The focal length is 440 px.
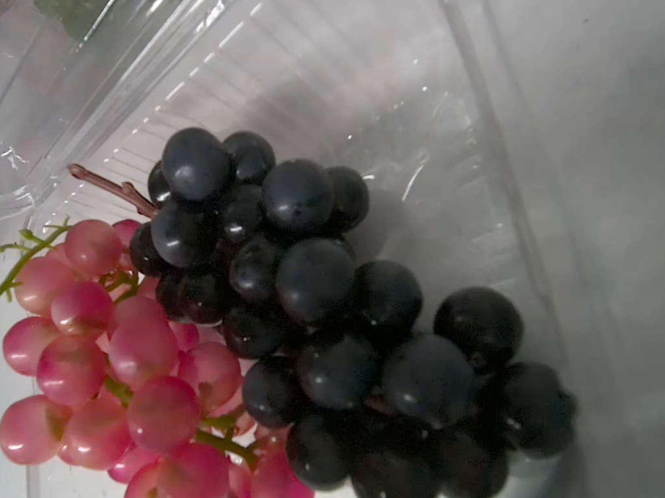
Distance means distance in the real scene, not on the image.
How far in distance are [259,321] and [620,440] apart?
8.2cm

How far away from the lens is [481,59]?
12.8 centimetres

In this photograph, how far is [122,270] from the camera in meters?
0.14

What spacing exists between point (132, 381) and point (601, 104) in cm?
12.6

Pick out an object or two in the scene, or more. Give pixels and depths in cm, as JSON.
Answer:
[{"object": "open container", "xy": [388, 77], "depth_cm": 14.2}]

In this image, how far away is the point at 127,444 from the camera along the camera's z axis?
0.11m

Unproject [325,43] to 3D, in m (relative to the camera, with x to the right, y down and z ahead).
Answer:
(-0.004, -0.065, 0.157)

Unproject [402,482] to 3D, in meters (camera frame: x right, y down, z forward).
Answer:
(0.014, 0.045, 0.090)

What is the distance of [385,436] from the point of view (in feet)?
0.31

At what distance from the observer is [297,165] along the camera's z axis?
0.11m

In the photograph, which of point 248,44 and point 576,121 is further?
point 248,44

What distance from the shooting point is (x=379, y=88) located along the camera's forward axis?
0.14 m

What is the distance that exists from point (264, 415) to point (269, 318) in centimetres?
2.2

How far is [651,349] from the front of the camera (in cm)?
10.0

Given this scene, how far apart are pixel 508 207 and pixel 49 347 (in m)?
0.13

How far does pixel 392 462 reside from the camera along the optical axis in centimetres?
9.1

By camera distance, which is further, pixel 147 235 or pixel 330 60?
pixel 330 60

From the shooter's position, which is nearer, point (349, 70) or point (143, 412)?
point (143, 412)
